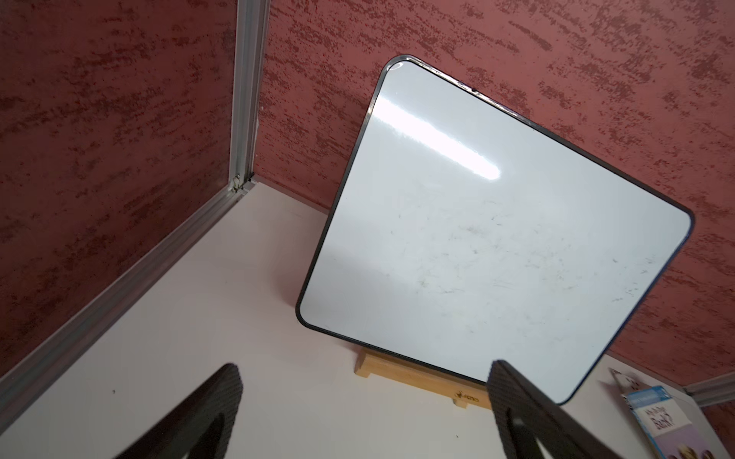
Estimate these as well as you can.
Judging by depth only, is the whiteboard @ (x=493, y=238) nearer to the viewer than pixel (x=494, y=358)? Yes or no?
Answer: Yes
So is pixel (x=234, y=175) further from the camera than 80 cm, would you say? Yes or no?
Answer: No
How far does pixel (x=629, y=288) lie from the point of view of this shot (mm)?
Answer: Close to 329 mm.
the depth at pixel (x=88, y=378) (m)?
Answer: 0.250 m from the camera.
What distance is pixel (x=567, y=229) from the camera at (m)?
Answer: Roughly 0.299 m.
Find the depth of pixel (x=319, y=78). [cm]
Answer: It's about 42.8 cm away.
